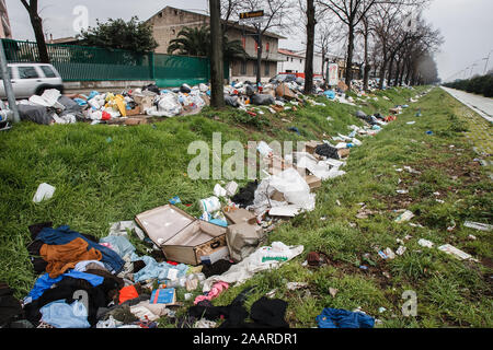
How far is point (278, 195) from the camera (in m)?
4.336
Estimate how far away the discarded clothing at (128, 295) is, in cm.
264.5
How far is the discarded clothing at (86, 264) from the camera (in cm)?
260.4
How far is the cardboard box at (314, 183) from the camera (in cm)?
481.6
